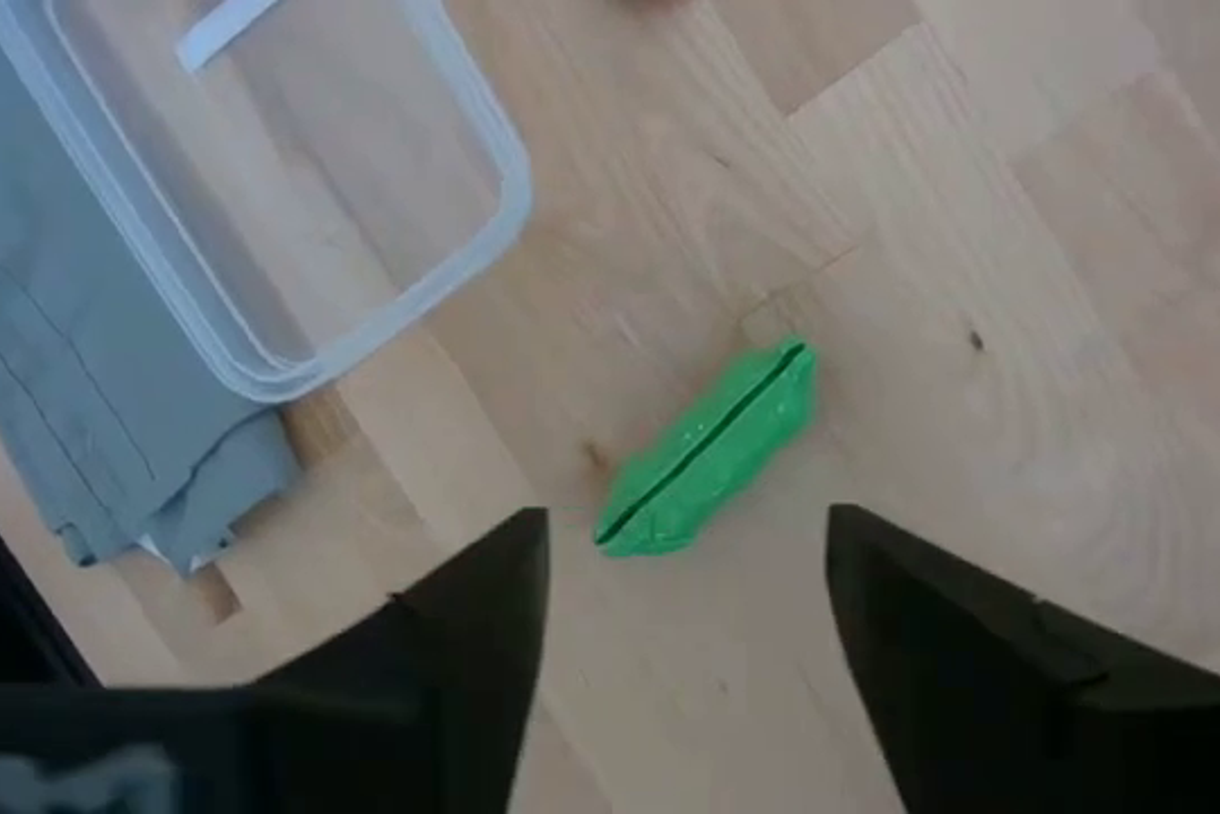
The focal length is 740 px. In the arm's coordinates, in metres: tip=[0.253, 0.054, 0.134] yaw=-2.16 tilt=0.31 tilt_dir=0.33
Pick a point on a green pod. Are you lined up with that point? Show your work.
Green pod: pixel (685, 475)
Spot straight below the gripper: (747, 410)
Gap right in the picture ≈ -0.019 m
Gap up in the picture ≈ -0.022 m
Picture right, in the arm's axes = (cos(yaw), sin(yaw)) = (cos(-2.16), sin(-2.16)) = (-0.556, -0.831)
Picture up, in the arm's axes = (-sin(yaw), cos(yaw)) = (0.831, -0.556)
Move = gap right · picture right + gap up · picture up = -0.019 · (-0.556, -0.831) + (-0.022) · (0.831, -0.556) = (-0.008, 0.028) m
Goal = tip + move = (0.253, 0.054) + (-0.008, 0.028) = (0.245, 0.082) m
Distance to move = √((-0.008)² + 0.028²) = 0.029 m
Lined up (within 0.02 m)? 0.029 ≥ 0.02, so no
